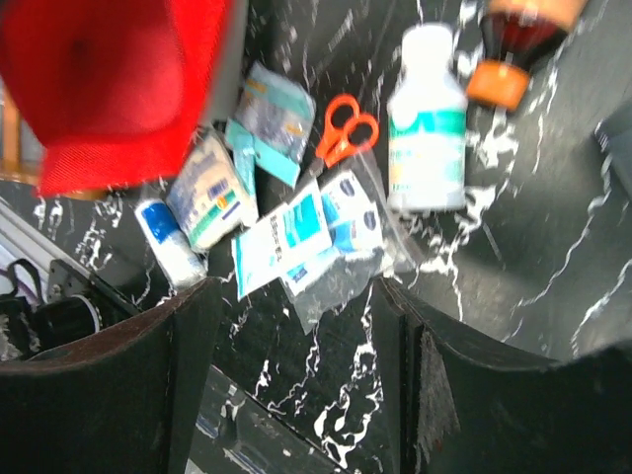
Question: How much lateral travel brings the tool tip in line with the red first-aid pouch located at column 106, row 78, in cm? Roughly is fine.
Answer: 10 centimeters left

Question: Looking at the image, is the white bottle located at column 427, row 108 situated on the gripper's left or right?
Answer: right

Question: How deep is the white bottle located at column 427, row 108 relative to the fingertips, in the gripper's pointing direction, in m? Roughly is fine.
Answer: about 0.10 meters

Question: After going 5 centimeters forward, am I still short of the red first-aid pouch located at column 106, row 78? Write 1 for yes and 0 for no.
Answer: 1

